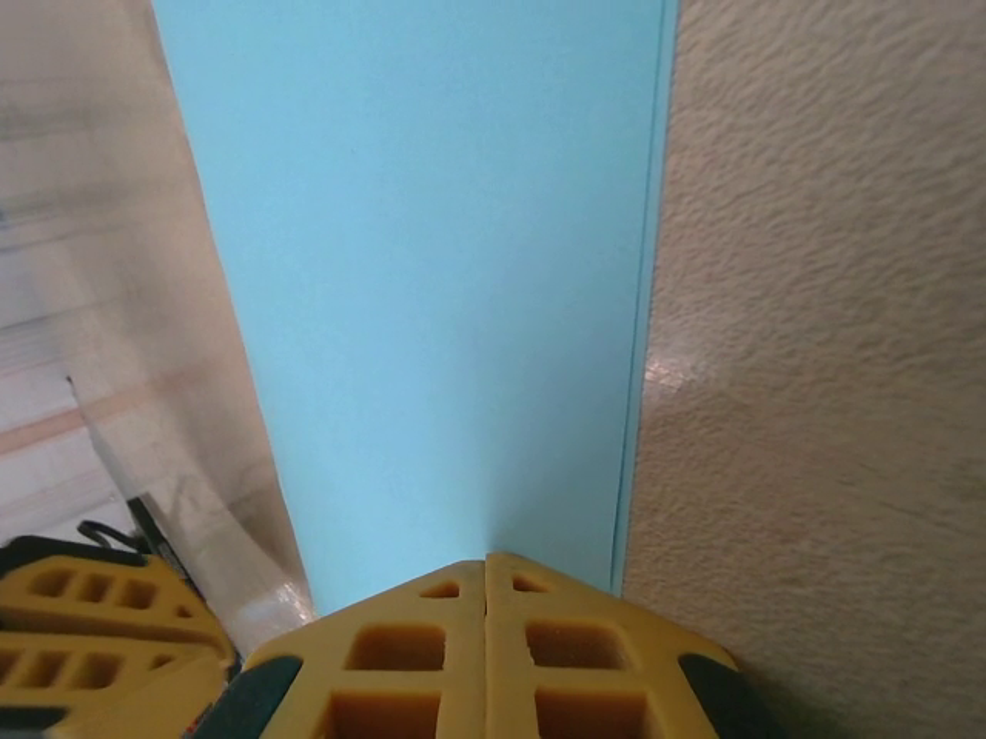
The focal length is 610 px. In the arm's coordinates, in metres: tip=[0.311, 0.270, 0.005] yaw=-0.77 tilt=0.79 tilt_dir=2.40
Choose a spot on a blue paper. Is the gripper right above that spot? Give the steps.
Blue paper: pixel (429, 173)
Where the gripper would land: (498, 580)
Gap right in the image ≈ -0.010 m
Gap up in the image ≈ 0.061 m
Image right, in the arm's axes = (cos(yaw), sin(yaw)) = (cos(-0.77), sin(-0.77)) = (0.718, -0.696)
Image up, in the arm's axes = (-sin(yaw), cos(yaw)) = (0.696, 0.718)
Move = gap right · image right + gap up · image up = -0.010 · (0.718, -0.696) + 0.061 · (0.696, 0.718) = (0.035, 0.051) m
Target = tip + move = (0.311, 0.270) + (0.035, 0.051) = (0.346, 0.321) m
Length of the move = √(0.035² + 0.051²) = 0.062 m
Lined up (within 0.02 m)? 0.062 ≥ 0.02, so no
